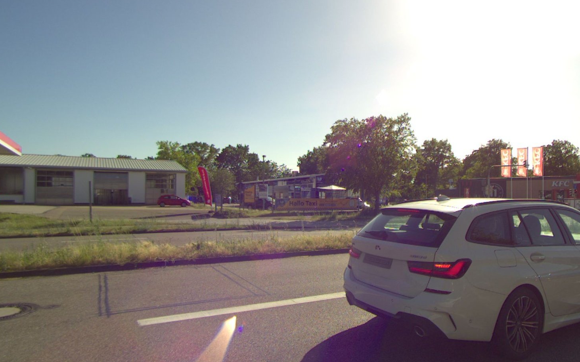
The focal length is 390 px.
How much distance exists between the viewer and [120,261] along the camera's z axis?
308 inches

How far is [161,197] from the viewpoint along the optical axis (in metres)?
49.7

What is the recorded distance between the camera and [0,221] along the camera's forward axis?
846 inches

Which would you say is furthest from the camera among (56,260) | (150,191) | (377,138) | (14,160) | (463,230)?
(150,191)

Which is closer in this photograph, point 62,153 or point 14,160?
point 14,160

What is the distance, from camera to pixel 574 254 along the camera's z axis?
382 centimetres

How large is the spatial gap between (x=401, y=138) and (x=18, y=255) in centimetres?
3148

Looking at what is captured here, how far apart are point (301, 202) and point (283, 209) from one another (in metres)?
1.93

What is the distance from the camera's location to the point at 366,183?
31787 millimetres

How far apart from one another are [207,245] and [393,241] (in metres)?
6.17

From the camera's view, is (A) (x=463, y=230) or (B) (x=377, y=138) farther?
(B) (x=377, y=138)

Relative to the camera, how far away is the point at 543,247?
12.1 feet

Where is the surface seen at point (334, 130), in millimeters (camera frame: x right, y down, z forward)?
(3978, -4296, 34704)

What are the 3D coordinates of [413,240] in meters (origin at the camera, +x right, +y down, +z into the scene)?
(1.12, 0.52, 3.44)

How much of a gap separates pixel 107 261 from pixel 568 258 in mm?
7514

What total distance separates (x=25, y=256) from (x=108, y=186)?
49129mm

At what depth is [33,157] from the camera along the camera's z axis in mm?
52894

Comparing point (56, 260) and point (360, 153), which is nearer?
point (56, 260)

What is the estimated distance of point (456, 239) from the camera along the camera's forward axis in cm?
335

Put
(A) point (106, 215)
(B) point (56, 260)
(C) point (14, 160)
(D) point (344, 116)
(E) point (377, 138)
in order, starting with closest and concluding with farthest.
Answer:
(B) point (56, 260) < (A) point (106, 215) < (D) point (344, 116) < (E) point (377, 138) < (C) point (14, 160)

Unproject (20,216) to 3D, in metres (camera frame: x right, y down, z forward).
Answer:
(-16.55, 2.09, 25.57)

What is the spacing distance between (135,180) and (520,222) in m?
55.2

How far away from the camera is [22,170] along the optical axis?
48.7 meters
